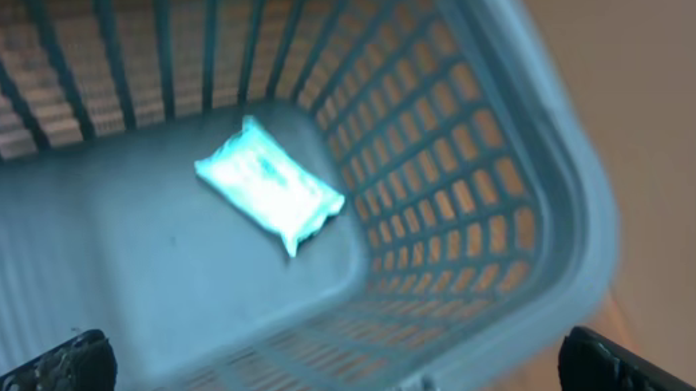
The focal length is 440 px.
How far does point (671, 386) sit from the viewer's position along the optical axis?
68mm

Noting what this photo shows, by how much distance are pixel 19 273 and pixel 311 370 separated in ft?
0.88

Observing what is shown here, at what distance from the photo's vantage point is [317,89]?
0.43m

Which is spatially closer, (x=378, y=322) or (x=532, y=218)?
(x=532, y=218)

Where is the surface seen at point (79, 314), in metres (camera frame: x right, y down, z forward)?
(-0.222, 0.098, 0.351)

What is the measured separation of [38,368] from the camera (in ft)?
0.24

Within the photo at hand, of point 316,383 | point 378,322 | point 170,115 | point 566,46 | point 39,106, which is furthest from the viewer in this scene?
point 566,46

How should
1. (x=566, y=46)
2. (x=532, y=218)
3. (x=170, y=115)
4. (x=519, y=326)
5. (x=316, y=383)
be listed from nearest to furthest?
(x=519, y=326) → (x=316, y=383) → (x=532, y=218) → (x=170, y=115) → (x=566, y=46)

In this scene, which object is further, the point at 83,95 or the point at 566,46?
the point at 566,46

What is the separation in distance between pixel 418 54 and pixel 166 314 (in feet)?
0.98

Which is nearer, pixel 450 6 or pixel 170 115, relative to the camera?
pixel 450 6

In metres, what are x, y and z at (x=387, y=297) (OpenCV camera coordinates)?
(0.033, 0.085, 0.362)

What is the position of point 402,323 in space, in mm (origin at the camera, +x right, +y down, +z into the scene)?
(33, 78, 265)

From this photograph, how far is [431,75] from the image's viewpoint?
31.4 centimetres

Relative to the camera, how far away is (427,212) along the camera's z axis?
0.36m

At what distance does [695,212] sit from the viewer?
0.48 meters

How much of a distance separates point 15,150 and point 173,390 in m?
0.24

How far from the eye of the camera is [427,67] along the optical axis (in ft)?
1.03

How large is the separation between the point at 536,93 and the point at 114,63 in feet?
0.96

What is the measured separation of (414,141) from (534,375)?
35.9 cm

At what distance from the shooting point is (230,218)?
416 millimetres

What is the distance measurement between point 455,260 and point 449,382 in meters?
0.15

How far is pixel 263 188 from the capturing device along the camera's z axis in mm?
415
